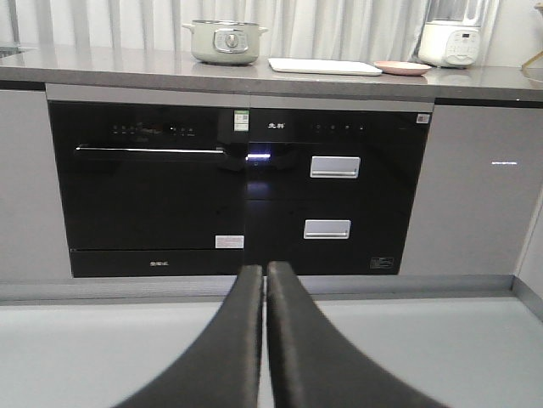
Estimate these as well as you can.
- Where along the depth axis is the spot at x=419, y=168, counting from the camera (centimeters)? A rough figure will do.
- 142 cm.
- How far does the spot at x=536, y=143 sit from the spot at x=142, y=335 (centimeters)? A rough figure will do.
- 146 cm.
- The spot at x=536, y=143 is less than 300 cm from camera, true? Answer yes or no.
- Yes.
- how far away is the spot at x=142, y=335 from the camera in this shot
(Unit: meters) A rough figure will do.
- 1.38 m.
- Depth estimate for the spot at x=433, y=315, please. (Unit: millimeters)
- 1549 mm.
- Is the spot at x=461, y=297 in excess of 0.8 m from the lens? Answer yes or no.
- Yes.
